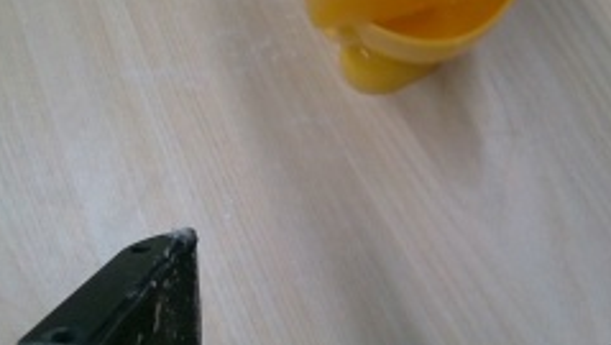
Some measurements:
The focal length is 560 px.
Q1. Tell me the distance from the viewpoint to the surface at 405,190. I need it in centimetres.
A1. About 19.5 centimetres.

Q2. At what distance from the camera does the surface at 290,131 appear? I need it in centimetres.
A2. About 20.7 centimetres.

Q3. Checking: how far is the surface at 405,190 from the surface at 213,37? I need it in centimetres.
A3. About 9.6 centimetres.

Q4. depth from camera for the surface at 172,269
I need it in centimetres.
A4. About 8.5 centimetres.

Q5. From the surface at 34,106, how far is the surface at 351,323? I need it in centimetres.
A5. About 14.4 centimetres.

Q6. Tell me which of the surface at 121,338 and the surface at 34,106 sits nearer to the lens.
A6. The surface at 121,338.

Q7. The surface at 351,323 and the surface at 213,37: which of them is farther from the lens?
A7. The surface at 213,37.

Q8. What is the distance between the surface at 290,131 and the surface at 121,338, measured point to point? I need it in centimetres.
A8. About 14.3 centimetres.

